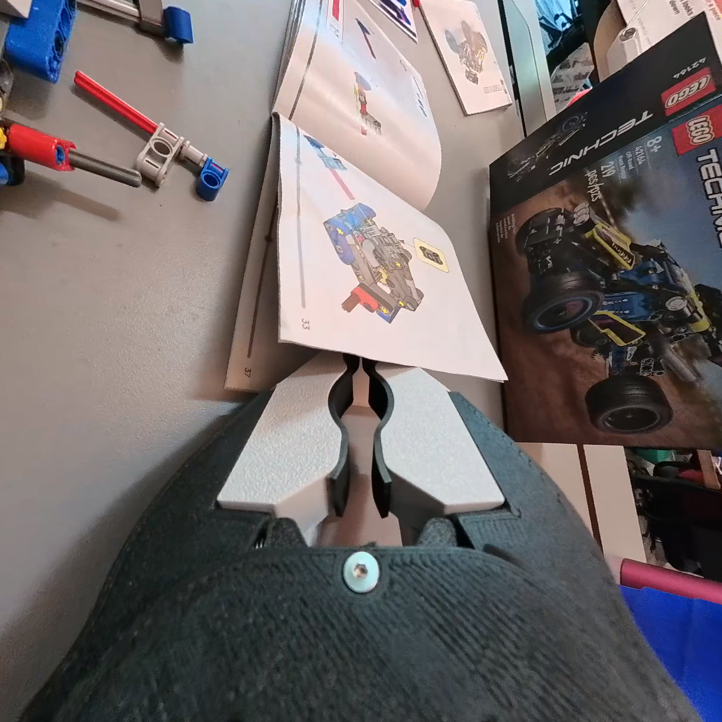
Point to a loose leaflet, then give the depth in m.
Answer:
(469, 58), 0.301 m

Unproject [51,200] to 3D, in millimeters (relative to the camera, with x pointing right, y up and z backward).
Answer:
(-94, 48, -92)

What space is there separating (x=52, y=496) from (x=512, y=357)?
0.26 metres

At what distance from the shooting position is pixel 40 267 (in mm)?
88

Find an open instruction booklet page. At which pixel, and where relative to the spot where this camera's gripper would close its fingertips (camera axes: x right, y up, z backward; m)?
(371,273), offset (0.004, 0.020, 0.032)

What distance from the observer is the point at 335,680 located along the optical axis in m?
0.04

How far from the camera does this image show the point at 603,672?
4.0 cm

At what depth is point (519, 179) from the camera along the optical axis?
0.26 metres

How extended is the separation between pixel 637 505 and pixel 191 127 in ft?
7.94

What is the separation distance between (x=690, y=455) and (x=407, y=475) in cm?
203.4

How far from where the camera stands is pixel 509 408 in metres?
0.23

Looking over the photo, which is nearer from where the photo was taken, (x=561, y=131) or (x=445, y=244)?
(x=445, y=244)

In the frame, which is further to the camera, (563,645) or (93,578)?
(93,578)

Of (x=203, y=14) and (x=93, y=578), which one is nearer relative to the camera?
(x=93, y=578)

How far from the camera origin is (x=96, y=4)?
104 millimetres

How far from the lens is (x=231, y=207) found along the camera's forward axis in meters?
0.13

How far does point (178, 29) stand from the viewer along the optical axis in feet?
0.37

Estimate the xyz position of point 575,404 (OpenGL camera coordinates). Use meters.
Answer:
(0.140, -0.028, -0.197)

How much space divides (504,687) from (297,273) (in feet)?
0.33
